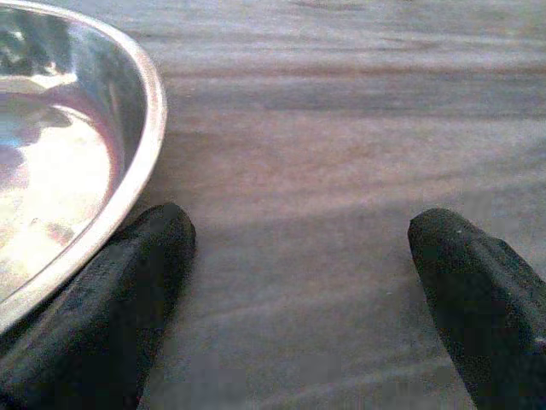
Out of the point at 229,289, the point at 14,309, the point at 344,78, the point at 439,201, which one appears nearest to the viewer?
the point at 14,309

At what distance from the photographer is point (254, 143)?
12.8 centimetres

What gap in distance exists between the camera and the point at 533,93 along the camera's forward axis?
0.543ft

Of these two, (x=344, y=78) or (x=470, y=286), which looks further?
(x=344, y=78)

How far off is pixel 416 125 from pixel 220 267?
0.331 feet

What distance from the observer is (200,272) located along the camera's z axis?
9.6cm

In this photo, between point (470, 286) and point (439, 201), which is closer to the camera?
point (470, 286)

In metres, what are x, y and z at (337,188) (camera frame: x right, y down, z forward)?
(0.022, -0.004, 0.118)

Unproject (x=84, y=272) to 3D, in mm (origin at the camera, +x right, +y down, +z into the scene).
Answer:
(-34, 13, 63)

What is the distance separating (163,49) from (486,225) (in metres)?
0.154

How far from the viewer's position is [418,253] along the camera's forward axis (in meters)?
0.097

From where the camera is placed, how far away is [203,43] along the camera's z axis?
16.9cm

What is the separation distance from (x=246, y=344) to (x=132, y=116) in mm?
77

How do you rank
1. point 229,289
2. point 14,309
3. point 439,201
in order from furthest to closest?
point 439,201 > point 229,289 > point 14,309

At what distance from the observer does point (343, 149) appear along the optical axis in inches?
5.13

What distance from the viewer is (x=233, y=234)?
10.4cm

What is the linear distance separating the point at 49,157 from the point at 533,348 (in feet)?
0.447

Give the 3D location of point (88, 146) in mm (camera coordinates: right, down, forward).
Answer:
(-63, -18, 118)

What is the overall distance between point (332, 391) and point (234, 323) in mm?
28

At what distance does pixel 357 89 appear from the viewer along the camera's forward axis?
0.510ft

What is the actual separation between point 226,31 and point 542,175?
0.155 meters

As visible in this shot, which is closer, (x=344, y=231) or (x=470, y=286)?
(x=470, y=286)

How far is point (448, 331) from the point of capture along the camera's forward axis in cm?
8.0
